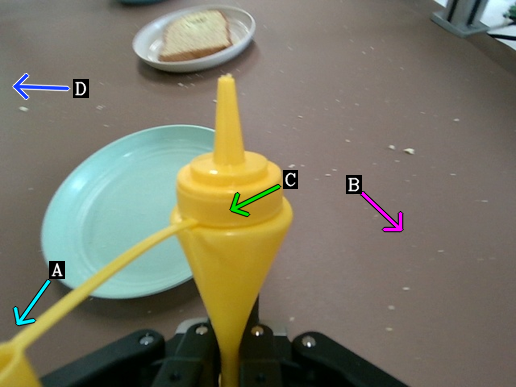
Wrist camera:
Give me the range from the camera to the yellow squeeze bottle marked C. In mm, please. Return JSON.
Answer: {"answer_mm": 97}
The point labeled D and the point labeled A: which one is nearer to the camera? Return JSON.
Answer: {"answer": "point labeled A"}
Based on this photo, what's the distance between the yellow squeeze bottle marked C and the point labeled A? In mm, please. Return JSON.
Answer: {"answer_mm": 266}
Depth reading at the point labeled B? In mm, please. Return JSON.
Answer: {"answer_mm": 267}
